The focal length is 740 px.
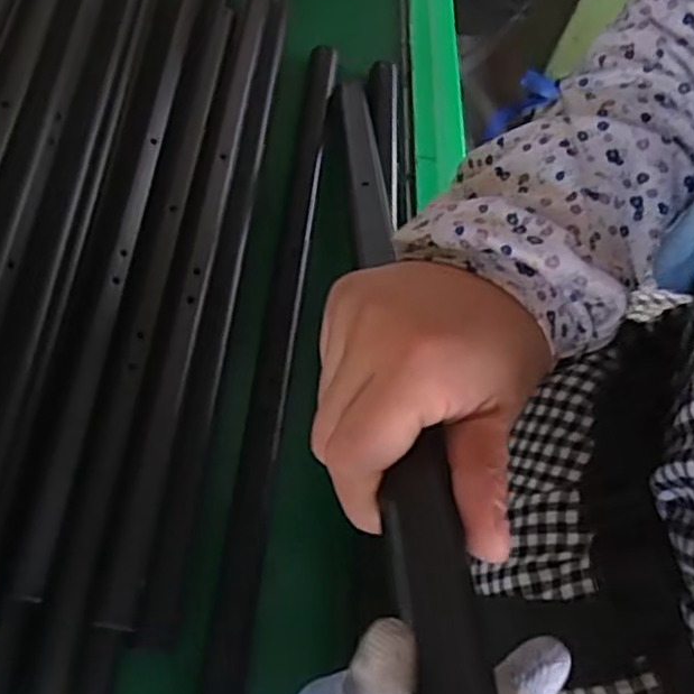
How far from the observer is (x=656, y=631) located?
0.287 m

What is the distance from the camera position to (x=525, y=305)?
10.79 inches

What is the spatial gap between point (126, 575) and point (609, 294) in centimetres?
28.5

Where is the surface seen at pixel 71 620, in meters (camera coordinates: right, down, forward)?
(-0.144, 0.142, 0.384)

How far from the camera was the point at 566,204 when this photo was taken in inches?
11.26

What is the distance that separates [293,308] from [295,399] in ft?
0.210

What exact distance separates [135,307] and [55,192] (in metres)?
0.100

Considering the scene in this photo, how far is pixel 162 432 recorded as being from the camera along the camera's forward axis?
0.437m

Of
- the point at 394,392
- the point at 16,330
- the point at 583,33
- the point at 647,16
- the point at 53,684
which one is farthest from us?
the point at 583,33

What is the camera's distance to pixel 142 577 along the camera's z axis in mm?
401

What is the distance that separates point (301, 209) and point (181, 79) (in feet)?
0.505

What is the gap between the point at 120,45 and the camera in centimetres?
54.0

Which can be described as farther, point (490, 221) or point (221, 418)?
point (221, 418)

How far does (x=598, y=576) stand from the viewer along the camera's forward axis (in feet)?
1.034

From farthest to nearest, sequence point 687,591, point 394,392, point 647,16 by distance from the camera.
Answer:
1. point 647,16
2. point 687,591
3. point 394,392

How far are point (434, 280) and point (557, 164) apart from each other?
0.230 feet

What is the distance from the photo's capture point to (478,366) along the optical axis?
0.820 feet

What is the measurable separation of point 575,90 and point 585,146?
3.9cm

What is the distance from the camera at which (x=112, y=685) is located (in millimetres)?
383

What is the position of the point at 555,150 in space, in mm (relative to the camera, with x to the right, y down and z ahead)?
(82, -78, 299)

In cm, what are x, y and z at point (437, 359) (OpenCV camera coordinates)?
(2.8, 0.4, 24.2)

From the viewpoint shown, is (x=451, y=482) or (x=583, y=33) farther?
(x=583, y=33)

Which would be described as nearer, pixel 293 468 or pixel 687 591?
pixel 687 591
